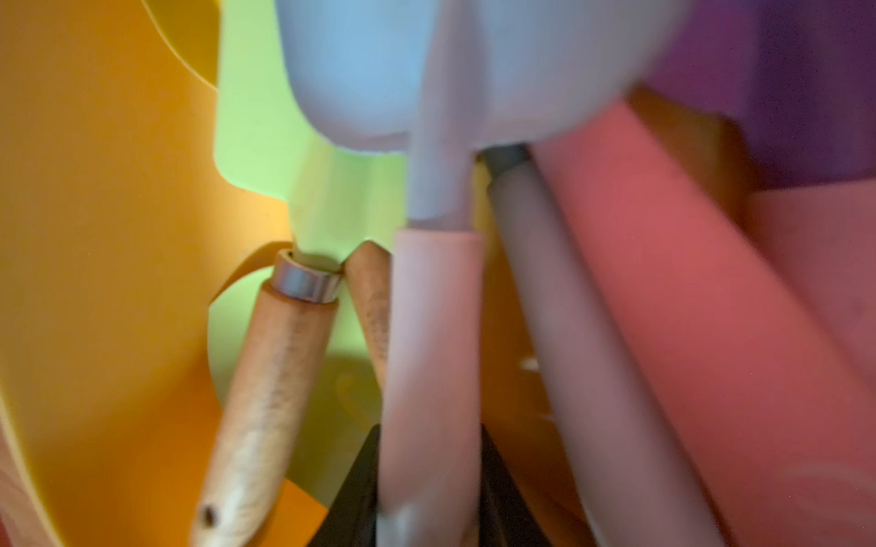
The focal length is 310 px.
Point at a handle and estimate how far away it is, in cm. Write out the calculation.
Location: (290, 325)
Edge pixels: (227, 401), (301, 423)
Span in pixels = √((301 − 227)² + (423 − 401)²) = 77 px
Physical span ≈ 2.1 cm
Depth = focal length × physical span ÷ span in pixels = 310 × 2.1 ÷ 77 = 8.5 cm
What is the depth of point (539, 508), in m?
0.09
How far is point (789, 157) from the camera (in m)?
0.06
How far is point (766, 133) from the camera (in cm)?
6.3
